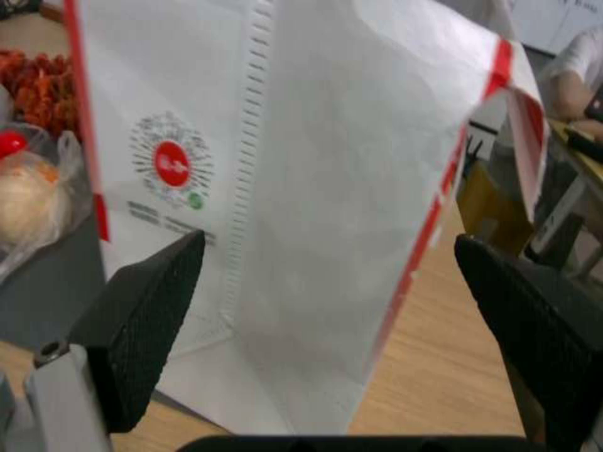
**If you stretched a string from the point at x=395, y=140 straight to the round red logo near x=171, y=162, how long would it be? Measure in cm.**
12 centimetres.

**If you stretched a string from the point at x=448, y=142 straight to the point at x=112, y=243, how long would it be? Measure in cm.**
21 centimetres.

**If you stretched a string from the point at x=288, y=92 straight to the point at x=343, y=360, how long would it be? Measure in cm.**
12 centimetres.

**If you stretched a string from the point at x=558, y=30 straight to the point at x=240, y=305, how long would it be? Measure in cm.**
283 centimetres.

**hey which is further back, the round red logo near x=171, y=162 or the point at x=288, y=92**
The round red logo near x=171, y=162.

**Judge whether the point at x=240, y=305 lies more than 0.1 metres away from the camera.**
Yes.

